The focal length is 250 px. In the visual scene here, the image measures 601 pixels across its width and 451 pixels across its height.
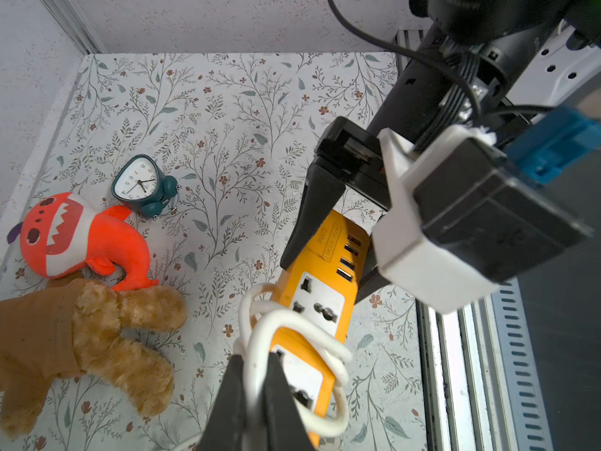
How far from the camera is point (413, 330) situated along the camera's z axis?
39.2 centimetres

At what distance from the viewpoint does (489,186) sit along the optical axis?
0.255 feet

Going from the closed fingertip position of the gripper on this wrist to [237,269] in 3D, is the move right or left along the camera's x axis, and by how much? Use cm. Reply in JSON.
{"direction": "left", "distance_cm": 9.0}

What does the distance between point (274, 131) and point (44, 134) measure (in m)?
0.491

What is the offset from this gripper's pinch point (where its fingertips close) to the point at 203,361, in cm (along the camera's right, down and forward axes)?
(-13.1, 14.0, 26.4)

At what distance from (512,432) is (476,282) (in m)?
0.411

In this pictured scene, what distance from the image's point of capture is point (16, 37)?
0.399 meters

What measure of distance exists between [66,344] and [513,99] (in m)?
0.454

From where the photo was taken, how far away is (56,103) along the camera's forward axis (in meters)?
0.482

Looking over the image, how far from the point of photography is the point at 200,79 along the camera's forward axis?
0.518 meters

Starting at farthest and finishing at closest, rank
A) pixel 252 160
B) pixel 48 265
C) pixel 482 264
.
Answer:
pixel 252 160
pixel 48 265
pixel 482 264

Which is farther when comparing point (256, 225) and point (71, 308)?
point (256, 225)

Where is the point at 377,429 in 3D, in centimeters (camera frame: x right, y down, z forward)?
(9.7, 24.8, 35.2)

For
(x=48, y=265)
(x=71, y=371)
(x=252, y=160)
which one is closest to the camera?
(x=71, y=371)

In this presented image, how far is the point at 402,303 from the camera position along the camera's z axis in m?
0.403

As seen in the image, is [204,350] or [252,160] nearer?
[204,350]

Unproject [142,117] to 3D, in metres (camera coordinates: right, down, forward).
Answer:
(-0.332, -0.213, 0.481)

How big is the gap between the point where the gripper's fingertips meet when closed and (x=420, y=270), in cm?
6.5

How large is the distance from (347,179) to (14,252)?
59.7 centimetres

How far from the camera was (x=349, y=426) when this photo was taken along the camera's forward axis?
35.0cm

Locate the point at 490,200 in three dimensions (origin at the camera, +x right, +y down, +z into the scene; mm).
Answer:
(51, -7, 78)

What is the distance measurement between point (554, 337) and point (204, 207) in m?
0.548

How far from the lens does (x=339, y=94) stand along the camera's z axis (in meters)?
0.521

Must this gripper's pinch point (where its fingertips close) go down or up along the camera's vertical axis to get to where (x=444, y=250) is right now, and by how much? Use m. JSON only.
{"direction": "up", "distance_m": 0.042}

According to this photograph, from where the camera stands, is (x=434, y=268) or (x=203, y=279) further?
(x=203, y=279)

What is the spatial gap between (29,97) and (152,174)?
1.116 ft

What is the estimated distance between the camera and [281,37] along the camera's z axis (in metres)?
0.577
